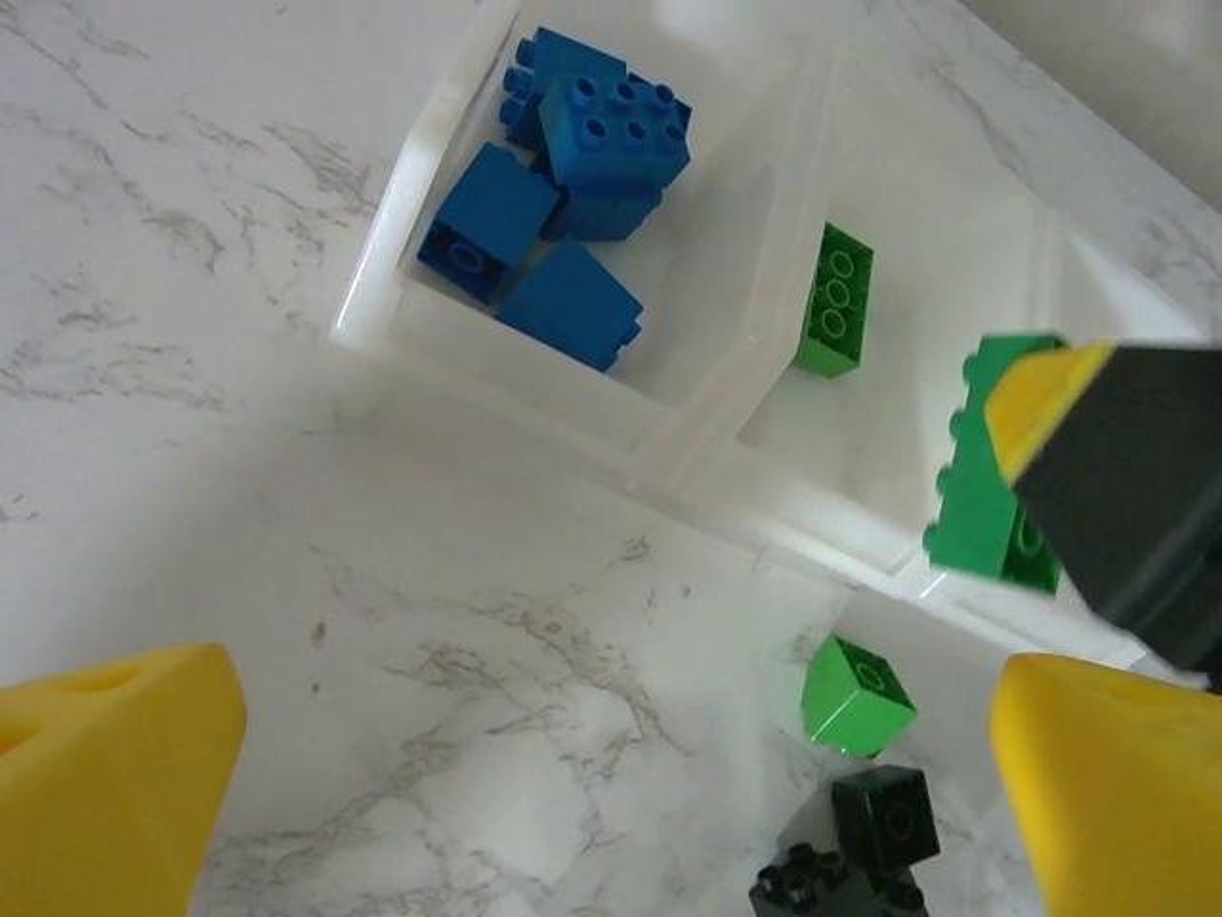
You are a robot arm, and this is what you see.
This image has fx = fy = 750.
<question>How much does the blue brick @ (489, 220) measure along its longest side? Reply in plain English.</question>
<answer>I make the blue brick @ (489, 220) about 49 millimetres.</answer>
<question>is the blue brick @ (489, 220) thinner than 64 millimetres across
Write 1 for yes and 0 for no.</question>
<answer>1</answer>
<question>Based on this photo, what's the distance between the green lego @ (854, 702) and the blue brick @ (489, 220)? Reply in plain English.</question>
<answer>Somewhere around 221 millimetres.</answer>
